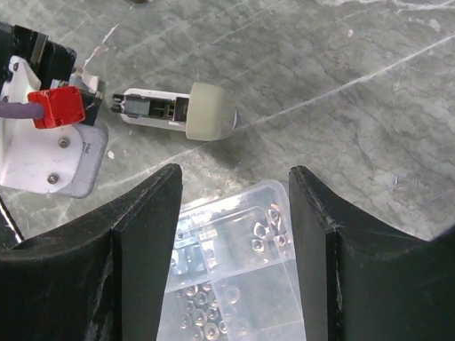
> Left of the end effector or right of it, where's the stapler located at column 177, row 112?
left
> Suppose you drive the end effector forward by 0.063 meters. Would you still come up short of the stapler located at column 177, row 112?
yep
